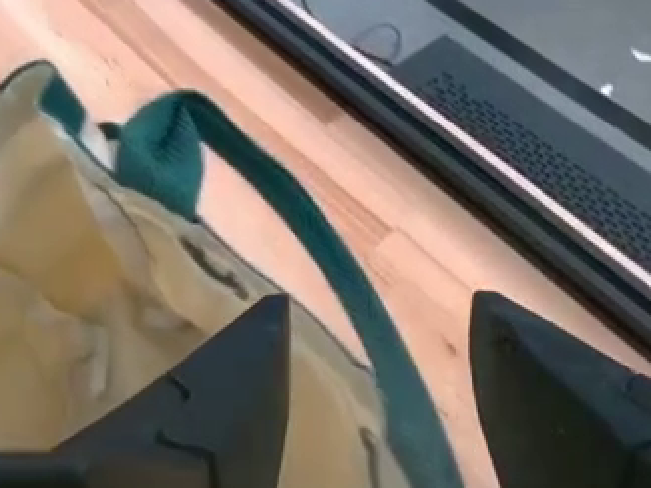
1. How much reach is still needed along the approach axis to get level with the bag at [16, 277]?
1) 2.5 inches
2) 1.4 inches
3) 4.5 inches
3
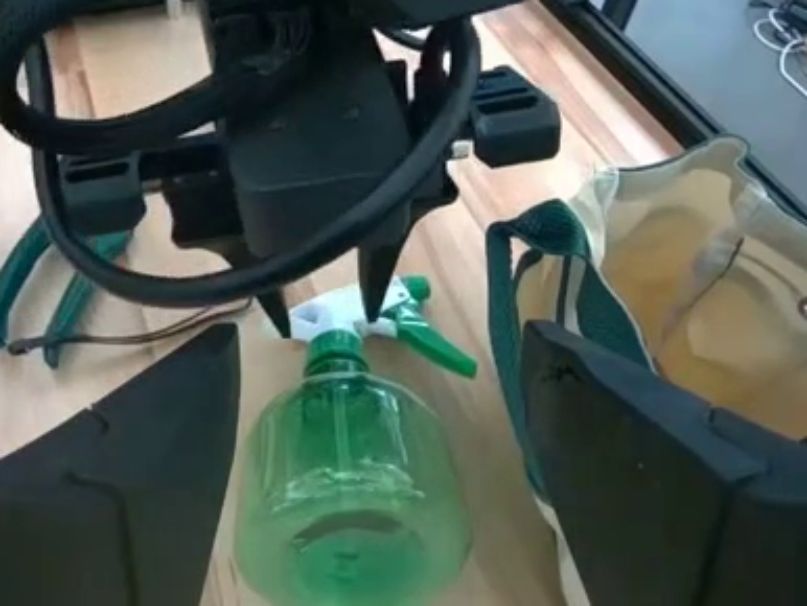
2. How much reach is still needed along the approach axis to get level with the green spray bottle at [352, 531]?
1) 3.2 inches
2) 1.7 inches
1
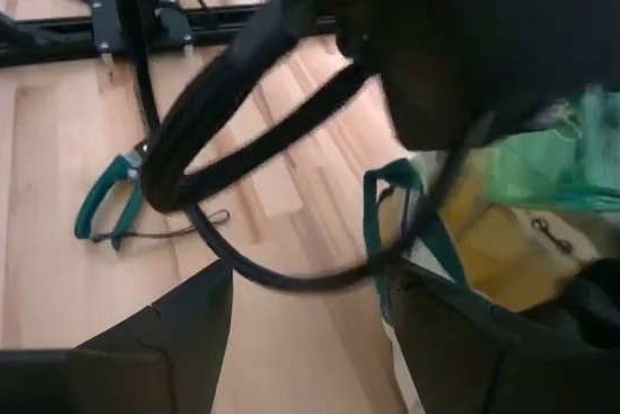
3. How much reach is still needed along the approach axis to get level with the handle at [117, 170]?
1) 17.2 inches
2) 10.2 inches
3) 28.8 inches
2
